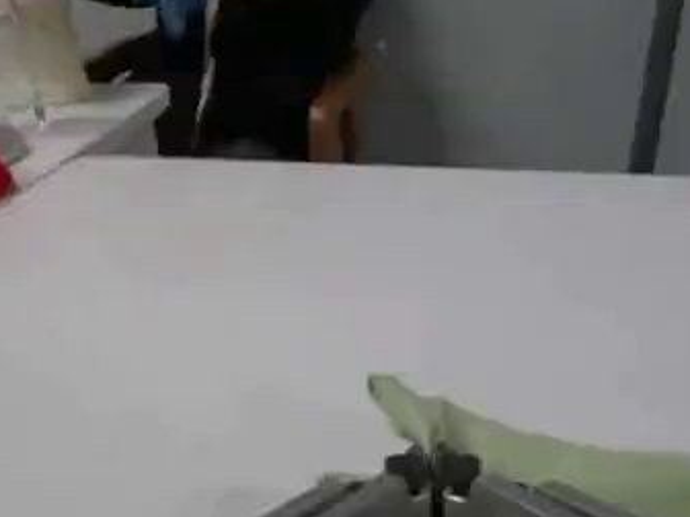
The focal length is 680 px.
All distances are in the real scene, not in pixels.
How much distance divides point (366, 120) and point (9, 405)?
1.654 m

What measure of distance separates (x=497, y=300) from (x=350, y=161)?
97.7 centimetres

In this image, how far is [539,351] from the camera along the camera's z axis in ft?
1.194

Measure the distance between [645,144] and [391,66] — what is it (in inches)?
28.25

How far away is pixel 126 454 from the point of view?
0.303 meters

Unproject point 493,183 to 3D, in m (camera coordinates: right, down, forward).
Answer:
(0.130, -0.065, 0.586)

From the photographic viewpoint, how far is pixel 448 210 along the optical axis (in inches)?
21.22

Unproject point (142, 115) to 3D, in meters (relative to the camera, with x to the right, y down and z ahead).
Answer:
(-0.241, -0.170, 0.842)

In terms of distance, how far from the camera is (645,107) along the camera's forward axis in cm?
176.1

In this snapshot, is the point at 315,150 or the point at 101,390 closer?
the point at 101,390

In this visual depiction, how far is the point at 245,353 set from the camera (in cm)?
37.0

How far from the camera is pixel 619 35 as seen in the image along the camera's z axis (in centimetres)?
170.8

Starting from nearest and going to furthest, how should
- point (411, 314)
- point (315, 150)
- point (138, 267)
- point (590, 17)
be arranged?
point (411, 314)
point (138, 267)
point (315, 150)
point (590, 17)

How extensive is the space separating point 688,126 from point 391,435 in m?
1.765

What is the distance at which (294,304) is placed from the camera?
1.364 ft

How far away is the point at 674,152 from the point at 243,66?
4.088 ft

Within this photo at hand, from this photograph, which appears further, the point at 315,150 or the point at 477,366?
the point at 315,150

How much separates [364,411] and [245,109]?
3.033ft

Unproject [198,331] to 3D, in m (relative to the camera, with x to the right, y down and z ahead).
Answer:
(-0.083, 0.042, 0.391)

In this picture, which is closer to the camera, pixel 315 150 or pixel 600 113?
pixel 315 150

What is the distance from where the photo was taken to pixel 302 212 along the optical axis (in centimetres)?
54.1

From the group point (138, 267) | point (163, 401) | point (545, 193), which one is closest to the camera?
point (163, 401)

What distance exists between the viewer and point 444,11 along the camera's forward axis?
175.5 centimetres
